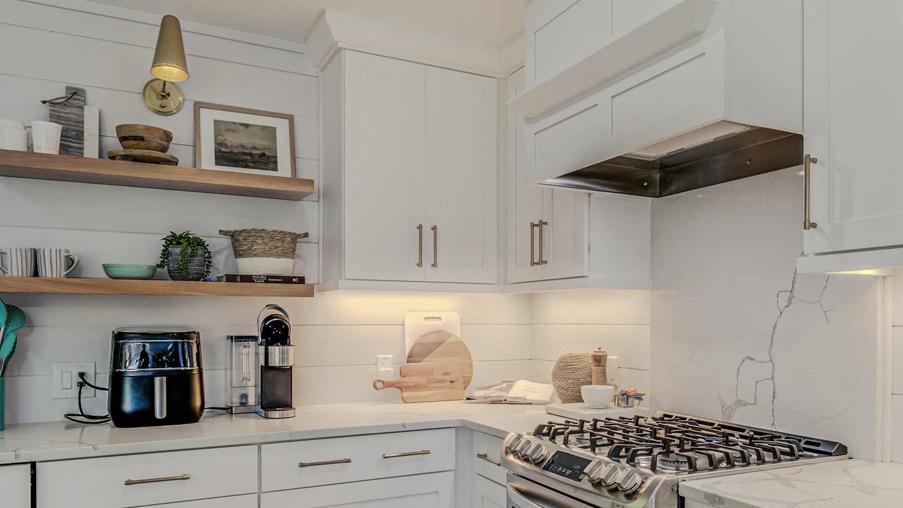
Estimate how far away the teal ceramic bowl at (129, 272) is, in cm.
243.4
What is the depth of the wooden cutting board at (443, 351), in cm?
321.5
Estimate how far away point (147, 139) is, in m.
2.477
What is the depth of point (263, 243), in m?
2.645
